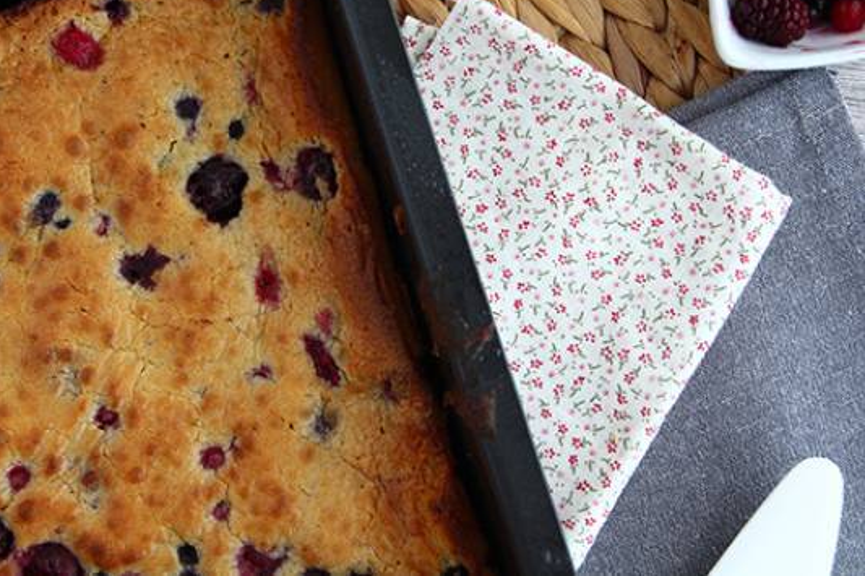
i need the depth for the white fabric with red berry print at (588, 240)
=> 0.681 m.
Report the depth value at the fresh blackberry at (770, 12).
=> Around 0.690 m.
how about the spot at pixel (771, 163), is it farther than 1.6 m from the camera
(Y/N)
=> N
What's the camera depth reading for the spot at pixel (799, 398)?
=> Estimated at 0.695 m.
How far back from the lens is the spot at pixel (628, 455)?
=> About 0.668 m from the camera.
